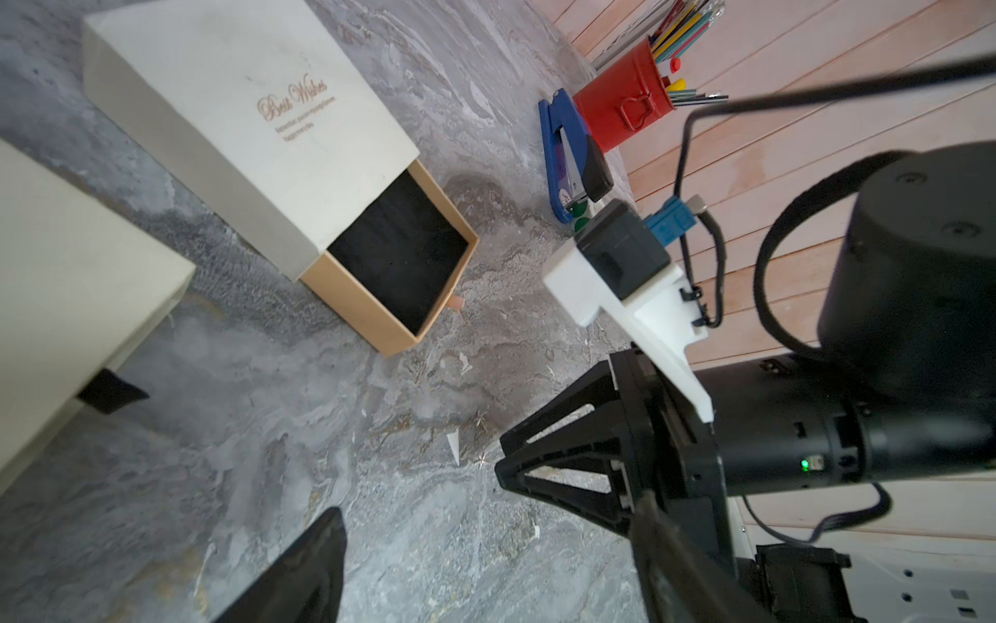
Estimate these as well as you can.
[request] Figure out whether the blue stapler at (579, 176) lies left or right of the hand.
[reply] Right, I think.
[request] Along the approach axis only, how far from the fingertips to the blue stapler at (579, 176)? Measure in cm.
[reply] 33.8 cm forward.
